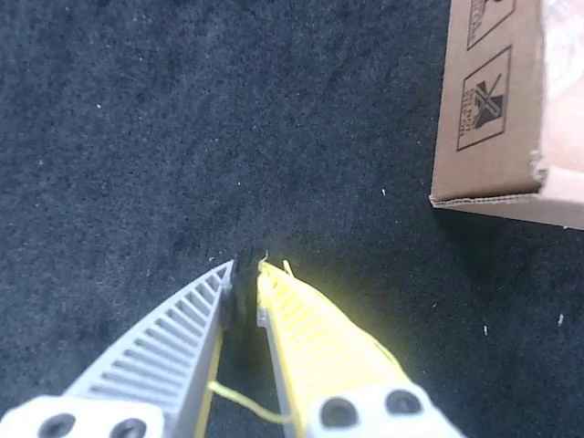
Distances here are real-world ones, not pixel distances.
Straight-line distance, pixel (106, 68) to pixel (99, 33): 0.012 metres.
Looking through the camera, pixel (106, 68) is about 0.135 metres away.
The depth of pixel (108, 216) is 0.133 metres.
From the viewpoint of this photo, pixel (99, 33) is 0.136 metres away.
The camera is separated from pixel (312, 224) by 0.139 metres.
